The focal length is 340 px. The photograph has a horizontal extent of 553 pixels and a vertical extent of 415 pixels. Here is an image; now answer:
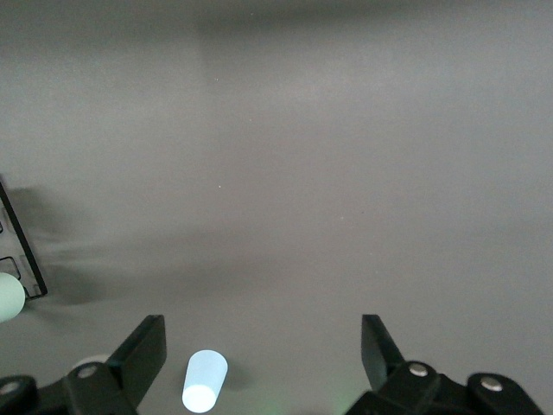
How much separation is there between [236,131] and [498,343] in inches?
25.56

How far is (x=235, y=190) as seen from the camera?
22.41 inches

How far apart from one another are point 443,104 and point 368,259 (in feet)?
0.958

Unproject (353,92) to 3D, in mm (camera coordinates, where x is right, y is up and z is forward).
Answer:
(121, 187, 538)

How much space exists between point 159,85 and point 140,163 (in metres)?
0.131

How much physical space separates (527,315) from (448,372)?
19.0 cm

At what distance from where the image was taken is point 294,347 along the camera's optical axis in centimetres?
64.6

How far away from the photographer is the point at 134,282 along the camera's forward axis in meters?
0.603

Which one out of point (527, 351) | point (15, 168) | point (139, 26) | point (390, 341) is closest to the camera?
point (390, 341)

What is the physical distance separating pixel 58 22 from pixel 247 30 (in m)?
0.286

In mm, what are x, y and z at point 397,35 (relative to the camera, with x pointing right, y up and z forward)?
(187, 271, 519)

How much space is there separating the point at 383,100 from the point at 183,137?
1.085 ft

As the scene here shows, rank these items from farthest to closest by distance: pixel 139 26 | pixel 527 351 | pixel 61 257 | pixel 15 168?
pixel 527 351 > pixel 61 257 > pixel 15 168 > pixel 139 26

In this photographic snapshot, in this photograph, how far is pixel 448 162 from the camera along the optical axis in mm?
569

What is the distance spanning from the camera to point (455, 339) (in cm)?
65.2

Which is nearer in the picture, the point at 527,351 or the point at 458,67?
the point at 458,67

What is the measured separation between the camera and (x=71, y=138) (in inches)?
21.31

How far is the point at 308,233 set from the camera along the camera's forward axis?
0.591 metres

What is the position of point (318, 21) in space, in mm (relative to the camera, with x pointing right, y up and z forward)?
(61, 289, 511)

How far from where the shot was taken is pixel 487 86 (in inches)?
21.29

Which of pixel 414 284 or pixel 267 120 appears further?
pixel 414 284

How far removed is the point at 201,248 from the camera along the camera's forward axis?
592mm

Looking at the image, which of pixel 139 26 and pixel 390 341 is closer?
pixel 390 341
